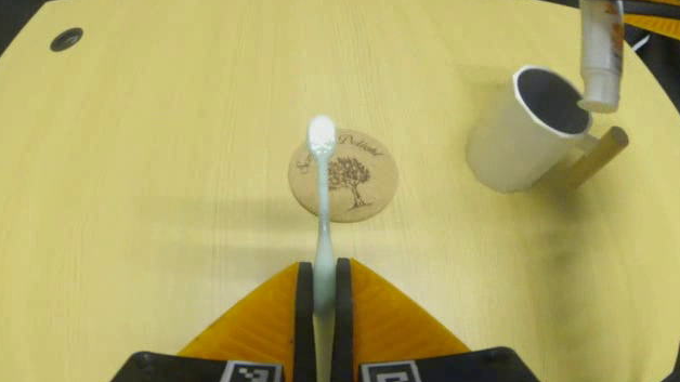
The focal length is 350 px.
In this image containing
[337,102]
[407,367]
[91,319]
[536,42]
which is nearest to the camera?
[407,367]

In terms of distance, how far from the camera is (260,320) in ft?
0.330

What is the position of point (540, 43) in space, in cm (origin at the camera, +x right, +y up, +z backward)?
(32.4, 24.4, -43.4)

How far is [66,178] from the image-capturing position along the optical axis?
0.894 feet

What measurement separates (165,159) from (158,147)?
0.018 metres

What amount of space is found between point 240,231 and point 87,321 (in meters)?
0.176

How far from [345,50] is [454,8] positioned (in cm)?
22.7

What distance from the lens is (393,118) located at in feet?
1.125

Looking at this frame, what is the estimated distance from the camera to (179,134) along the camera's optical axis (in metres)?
0.309

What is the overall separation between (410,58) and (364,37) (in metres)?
0.069

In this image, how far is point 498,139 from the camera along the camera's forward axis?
27.7 cm

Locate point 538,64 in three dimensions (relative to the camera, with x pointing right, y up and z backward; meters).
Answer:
(0.292, 0.191, -0.410)

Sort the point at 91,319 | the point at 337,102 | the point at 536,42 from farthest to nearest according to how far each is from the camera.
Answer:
the point at 536,42 → the point at 337,102 → the point at 91,319

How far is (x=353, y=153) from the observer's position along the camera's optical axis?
1.037 ft

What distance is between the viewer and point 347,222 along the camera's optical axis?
11.43 inches

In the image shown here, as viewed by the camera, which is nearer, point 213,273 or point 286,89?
point 213,273

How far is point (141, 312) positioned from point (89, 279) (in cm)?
6.0

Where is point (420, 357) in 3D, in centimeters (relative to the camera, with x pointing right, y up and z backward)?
(2.1, -5.2, -8.2)

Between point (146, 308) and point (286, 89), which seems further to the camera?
point (286, 89)

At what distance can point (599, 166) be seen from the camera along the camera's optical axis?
0.276 m

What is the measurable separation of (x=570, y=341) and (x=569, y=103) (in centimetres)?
26.0

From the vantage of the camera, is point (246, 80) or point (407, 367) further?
point (246, 80)

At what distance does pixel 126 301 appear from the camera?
238 millimetres
